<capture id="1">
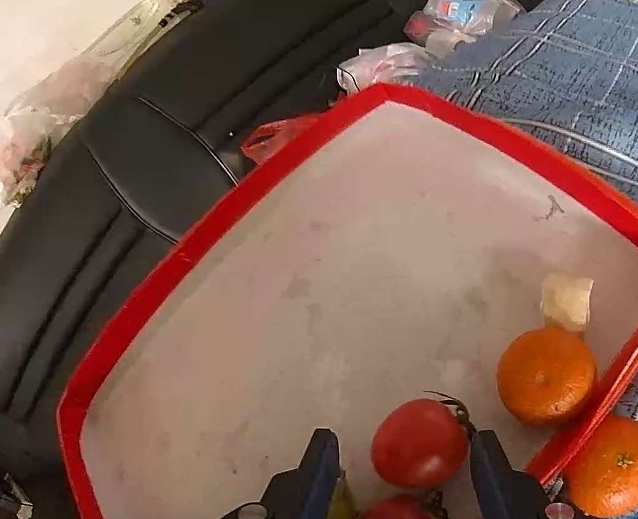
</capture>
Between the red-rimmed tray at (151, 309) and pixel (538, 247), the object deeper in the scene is the red-rimmed tray at (151, 309).
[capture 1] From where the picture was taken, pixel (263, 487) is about 14.8 cm away.
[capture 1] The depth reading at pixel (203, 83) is 78.1 cm.
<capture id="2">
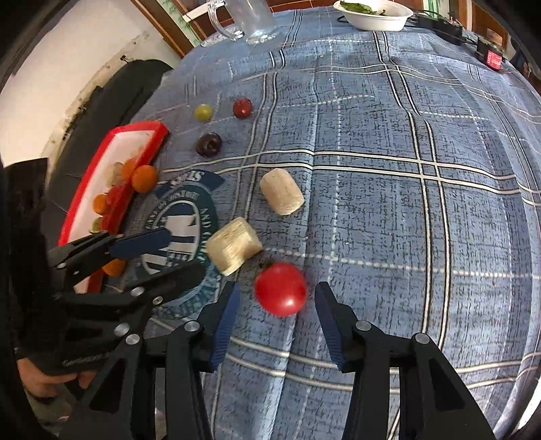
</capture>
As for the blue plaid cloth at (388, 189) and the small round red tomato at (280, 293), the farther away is the blue plaid cloth.
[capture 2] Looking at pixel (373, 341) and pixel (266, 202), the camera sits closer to pixel (373, 341).
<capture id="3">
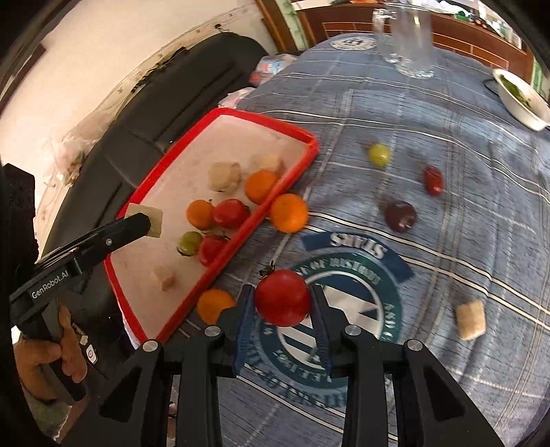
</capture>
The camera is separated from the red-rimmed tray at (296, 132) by 22.6 cm.
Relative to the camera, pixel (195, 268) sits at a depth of 21.2 cm.
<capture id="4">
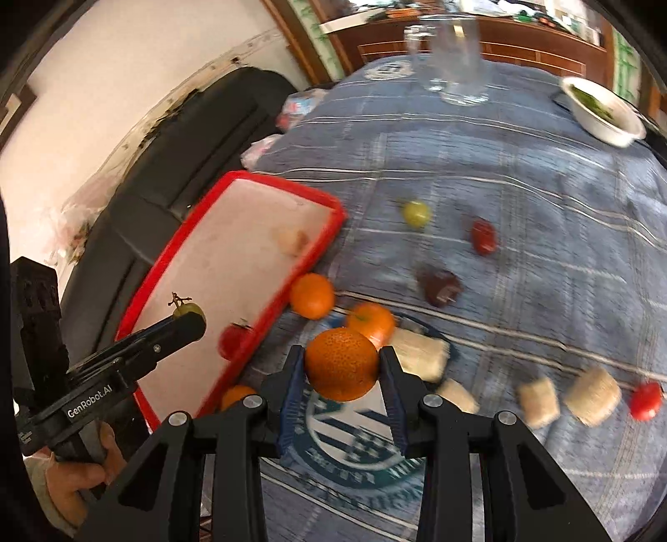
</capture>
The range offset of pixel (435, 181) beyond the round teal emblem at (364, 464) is 7.8 cm.
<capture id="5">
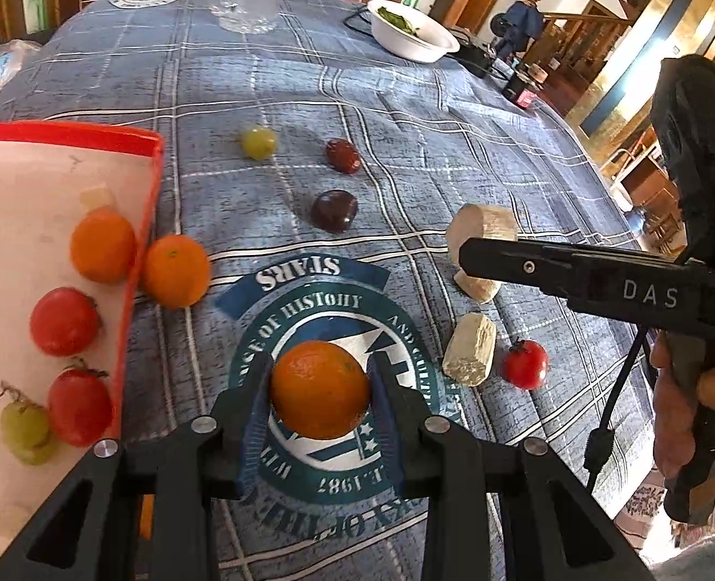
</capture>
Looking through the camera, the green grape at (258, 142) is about 20.4 cm away.
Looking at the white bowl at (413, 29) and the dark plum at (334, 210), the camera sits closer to the dark plum.
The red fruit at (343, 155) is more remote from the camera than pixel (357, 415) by 12.6 cm.
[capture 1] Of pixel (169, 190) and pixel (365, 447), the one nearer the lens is pixel (365, 447).
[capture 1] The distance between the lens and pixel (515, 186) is 17.8 cm.
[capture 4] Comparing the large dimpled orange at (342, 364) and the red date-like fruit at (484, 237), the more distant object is the red date-like fruit.
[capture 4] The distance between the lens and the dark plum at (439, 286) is 16.9 cm.
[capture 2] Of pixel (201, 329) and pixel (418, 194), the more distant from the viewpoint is pixel (418, 194).
